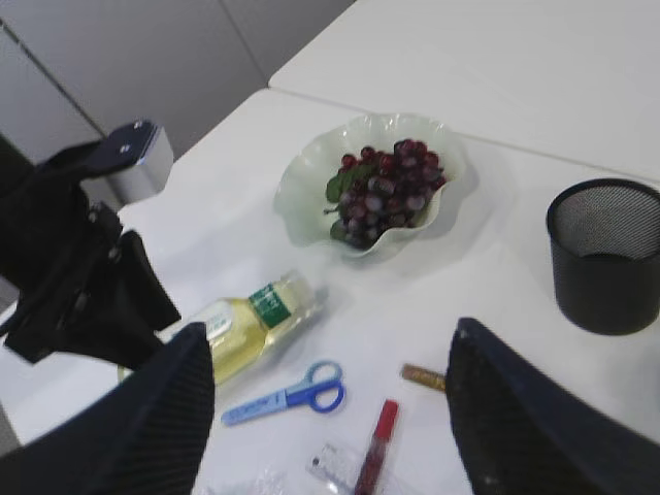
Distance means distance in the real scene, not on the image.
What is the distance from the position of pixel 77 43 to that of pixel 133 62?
0.130 meters

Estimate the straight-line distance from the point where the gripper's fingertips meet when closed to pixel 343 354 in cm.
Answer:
38.9

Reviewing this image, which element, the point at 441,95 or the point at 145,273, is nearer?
the point at 145,273

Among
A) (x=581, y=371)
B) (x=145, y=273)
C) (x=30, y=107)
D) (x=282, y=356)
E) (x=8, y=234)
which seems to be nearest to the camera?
(x=8, y=234)

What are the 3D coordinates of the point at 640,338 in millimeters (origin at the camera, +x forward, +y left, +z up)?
(405, -245, -88)

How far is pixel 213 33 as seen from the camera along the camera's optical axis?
53.53 inches

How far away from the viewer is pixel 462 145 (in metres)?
0.636

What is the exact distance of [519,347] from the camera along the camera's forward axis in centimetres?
43.7

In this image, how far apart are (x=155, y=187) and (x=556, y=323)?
1.129ft

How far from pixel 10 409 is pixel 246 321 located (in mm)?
350

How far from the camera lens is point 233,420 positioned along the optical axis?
0.485m

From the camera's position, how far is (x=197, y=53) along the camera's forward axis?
4.421ft

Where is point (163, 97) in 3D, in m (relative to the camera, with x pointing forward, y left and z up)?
(1.330, 0.441, 0.342)

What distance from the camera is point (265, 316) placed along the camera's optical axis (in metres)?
0.518

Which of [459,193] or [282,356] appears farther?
[459,193]

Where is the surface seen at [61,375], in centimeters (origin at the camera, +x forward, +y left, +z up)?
(63.1, 33.5, -18.2)

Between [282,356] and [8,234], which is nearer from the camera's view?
[8,234]

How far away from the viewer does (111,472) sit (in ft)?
0.221

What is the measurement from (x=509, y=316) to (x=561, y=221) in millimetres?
104

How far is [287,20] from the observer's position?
1492 millimetres

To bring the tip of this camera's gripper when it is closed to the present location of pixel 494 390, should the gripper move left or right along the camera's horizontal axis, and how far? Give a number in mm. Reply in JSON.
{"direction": "right", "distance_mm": 30}

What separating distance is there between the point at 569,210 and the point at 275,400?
0.309 metres

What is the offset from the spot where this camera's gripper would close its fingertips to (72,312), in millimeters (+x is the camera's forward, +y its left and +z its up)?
(180, 152, -24)

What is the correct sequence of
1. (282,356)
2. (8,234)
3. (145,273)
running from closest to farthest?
(8,234), (145,273), (282,356)

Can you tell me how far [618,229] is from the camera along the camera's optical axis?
421mm

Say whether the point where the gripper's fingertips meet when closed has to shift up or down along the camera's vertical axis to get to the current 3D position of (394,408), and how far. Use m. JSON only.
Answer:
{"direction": "down", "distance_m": 0.128}

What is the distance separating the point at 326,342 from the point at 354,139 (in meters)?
0.290
